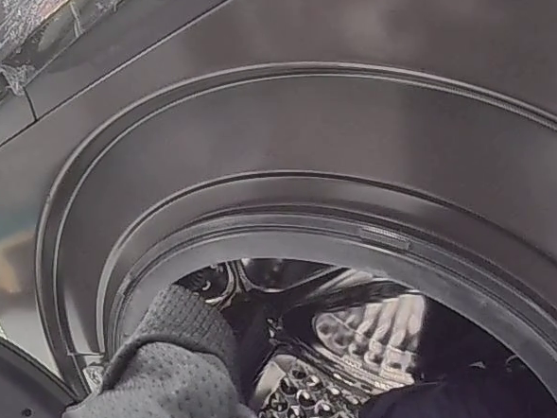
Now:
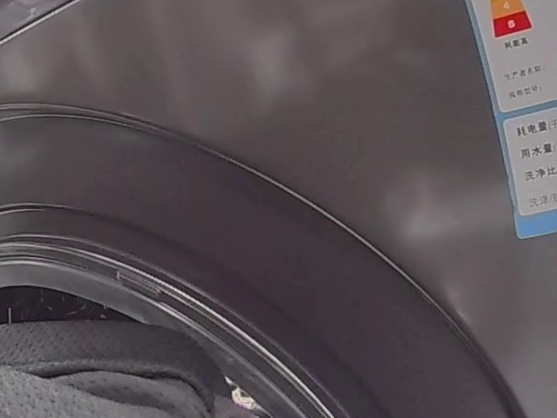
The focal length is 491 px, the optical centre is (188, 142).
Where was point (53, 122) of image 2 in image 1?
[282, 82]
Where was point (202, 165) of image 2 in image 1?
[458, 105]
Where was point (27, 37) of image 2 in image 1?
out of view
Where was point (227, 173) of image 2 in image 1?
[485, 109]
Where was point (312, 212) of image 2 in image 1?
out of view
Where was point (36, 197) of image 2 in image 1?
[256, 165]
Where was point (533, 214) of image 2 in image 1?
out of view
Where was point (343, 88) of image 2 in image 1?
out of view
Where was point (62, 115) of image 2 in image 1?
[294, 74]
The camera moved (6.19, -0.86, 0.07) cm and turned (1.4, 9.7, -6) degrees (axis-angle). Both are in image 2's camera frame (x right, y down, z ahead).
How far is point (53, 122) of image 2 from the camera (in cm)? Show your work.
In image 1: (282, 82)
Lens distortion: small
Corrected for the turn = (282, 82) rotated by (-1.4, -9.7, 6) degrees = (203, 101)
Disparity in x = 203 − 53 = 150 px
Pixels from centre = 203 − 188 = 15 px
Depth = (focal length × move right − pixels from centre × move ahead) ÷ disparity = (491 × 6.19 − 15 × 0.07) ÷ 150 = (3039.29 − 1.05) ÷ 150 = 3038.24 ÷ 150 = 20.3 cm
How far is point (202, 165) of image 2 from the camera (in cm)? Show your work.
In image 1: (458, 105)
Lens distortion: too large to triangulate
Depth ≈ 17.1 cm
